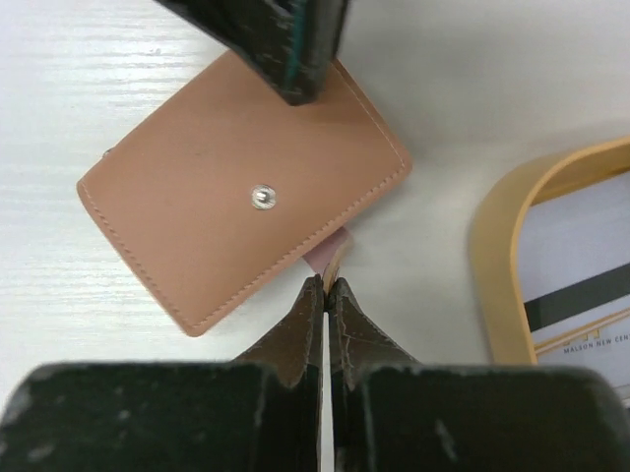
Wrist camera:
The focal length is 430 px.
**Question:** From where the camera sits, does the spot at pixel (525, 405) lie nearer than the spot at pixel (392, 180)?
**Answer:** Yes.

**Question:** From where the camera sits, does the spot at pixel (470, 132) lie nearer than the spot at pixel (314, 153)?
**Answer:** No.

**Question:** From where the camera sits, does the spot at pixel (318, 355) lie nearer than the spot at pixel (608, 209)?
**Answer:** Yes.

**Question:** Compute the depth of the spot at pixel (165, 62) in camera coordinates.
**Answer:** It's about 6.6 inches away.

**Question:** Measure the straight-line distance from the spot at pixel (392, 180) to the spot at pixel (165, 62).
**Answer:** Around 3.9 inches.

